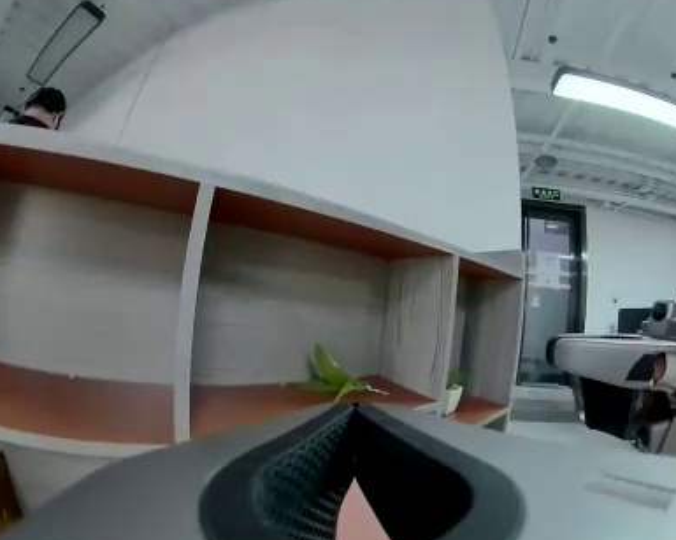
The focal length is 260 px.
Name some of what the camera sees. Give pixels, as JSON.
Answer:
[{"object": "long bright lamp", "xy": [629, 100]}]

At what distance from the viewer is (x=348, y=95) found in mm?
432

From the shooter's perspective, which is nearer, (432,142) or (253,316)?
(253,316)

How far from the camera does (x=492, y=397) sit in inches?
18.70

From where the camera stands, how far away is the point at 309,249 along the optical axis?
1.208ft

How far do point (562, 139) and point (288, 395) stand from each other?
287.8 centimetres

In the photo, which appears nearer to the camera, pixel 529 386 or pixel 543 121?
pixel 543 121

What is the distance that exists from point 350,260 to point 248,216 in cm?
18.0

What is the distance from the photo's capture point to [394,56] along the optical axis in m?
0.503

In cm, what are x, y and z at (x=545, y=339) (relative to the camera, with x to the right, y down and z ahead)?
(265.8, 88.2, 279.1)

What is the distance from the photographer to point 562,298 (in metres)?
2.775

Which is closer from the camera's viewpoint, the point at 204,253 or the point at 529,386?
the point at 204,253

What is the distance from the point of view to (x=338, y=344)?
38.8 cm

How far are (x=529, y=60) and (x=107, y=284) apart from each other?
7.845 feet

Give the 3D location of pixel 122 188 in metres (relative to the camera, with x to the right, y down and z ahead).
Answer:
(-0.197, -0.076, 0.202)

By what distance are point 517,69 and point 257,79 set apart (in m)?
1.956

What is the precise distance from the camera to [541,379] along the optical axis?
273.0cm

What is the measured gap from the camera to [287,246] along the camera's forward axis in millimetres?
351
